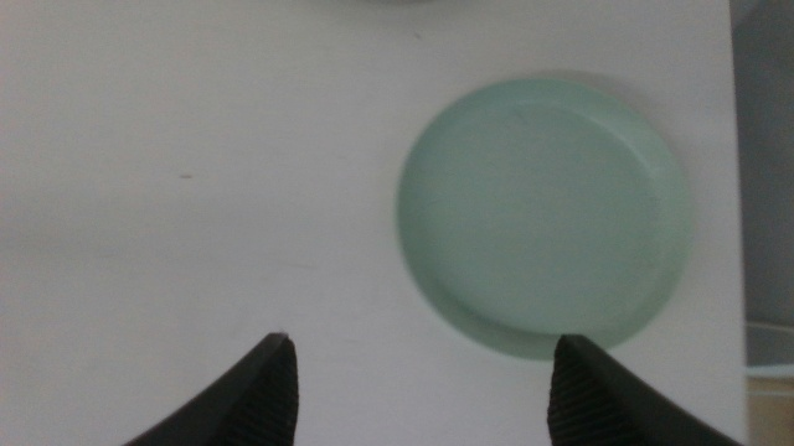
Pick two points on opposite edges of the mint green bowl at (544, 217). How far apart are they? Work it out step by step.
Real span ~ 19.0 cm
Edge pixels: (401, 244), (686, 189)
Span in the image = sqrt((686 - 401)**2 + (244 - 189)**2) = 290 px
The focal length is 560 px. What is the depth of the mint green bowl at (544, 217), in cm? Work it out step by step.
Depth = focal length * real span / span in the image = 560 * 19.0 / 290 = 36.7 cm
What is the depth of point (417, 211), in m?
0.37
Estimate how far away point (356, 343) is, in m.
0.35
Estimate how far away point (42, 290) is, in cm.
35.2
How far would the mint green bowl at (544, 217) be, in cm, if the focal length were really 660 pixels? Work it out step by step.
Depth = focal length * real span / span in the image = 660 * 19.0 / 290 = 43.2 cm
